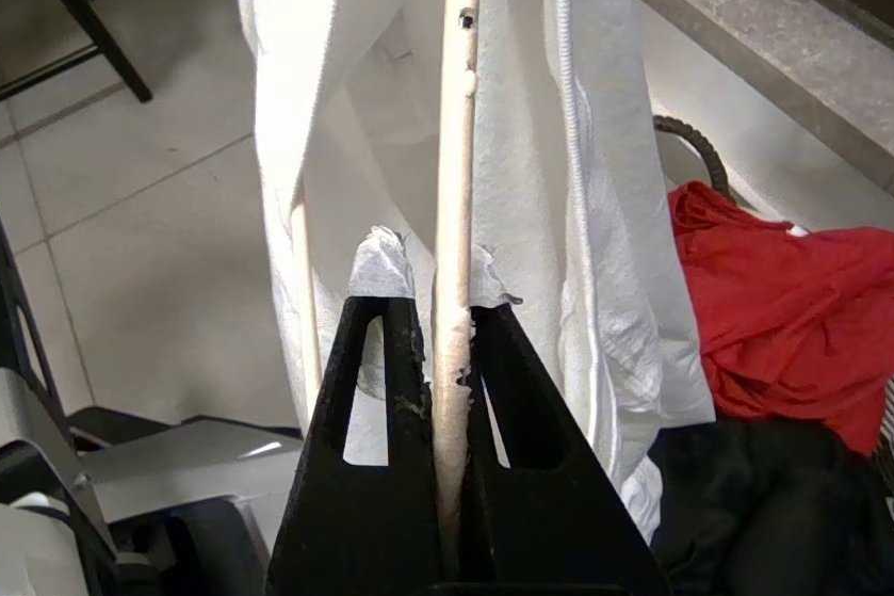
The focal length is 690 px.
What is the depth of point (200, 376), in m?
1.025
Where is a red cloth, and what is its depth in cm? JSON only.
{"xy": [816, 303], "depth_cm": 44.9}
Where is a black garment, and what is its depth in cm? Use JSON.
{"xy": [779, 548], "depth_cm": 42.2}
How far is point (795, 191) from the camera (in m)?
0.756
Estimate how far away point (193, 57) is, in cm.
136.2
